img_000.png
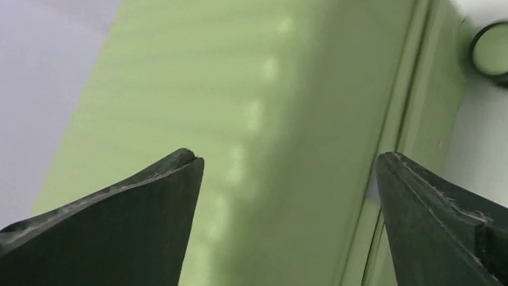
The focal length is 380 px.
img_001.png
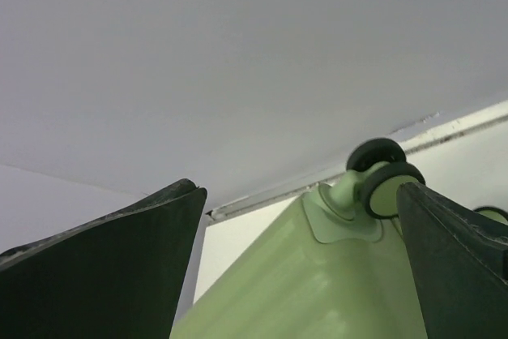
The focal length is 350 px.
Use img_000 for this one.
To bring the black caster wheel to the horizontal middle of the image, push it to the left.
